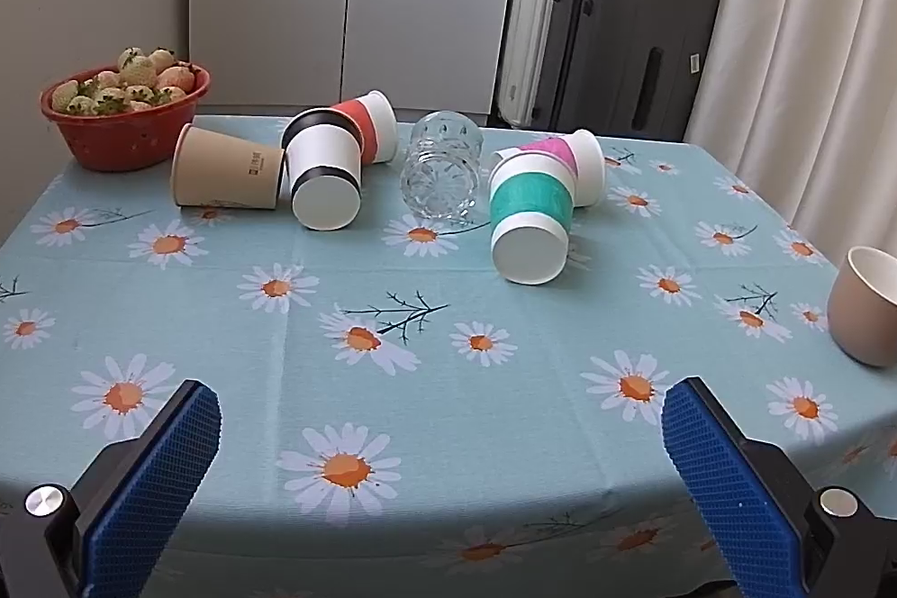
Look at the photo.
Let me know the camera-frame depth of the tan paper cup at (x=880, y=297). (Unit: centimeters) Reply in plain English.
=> The tan paper cup at (x=880, y=297) is at a depth of 32.5 cm.
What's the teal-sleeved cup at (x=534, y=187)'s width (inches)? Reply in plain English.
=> The estimated width of the teal-sleeved cup at (x=534, y=187) is 2.3 in.
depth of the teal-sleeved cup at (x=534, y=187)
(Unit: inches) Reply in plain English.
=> The teal-sleeved cup at (x=534, y=187) has a depth from the camera of 16.2 in.
